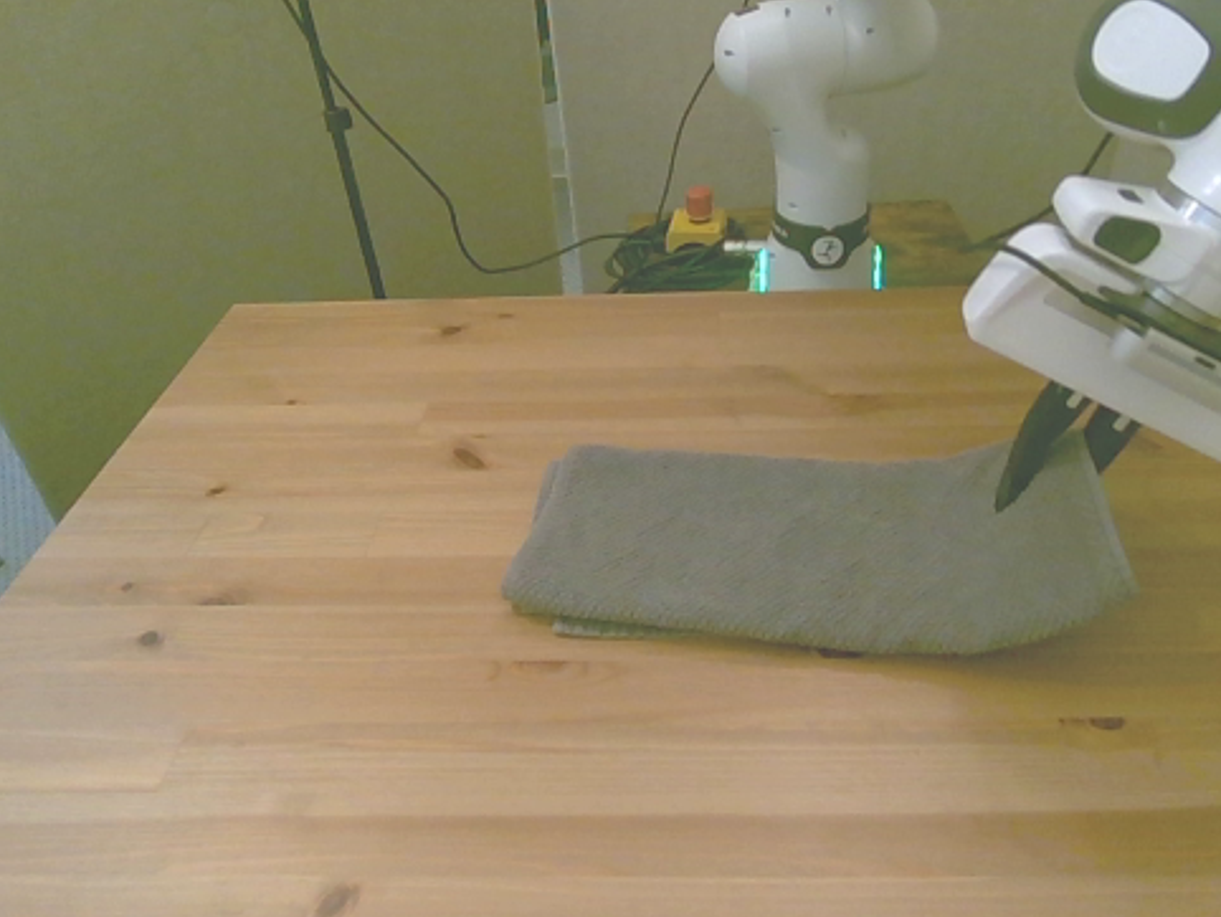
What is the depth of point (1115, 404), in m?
0.586
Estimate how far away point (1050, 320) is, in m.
0.568
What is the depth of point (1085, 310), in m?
0.565
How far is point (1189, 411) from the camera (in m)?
0.579
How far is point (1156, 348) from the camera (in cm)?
56.8
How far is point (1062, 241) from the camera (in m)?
0.543
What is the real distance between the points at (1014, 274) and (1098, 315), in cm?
5.6
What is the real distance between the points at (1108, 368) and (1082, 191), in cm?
10.3
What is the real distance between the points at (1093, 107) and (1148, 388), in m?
0.165
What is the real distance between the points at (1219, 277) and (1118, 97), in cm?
11.3
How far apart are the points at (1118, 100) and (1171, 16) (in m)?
0.048
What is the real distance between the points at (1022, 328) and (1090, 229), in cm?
7.0
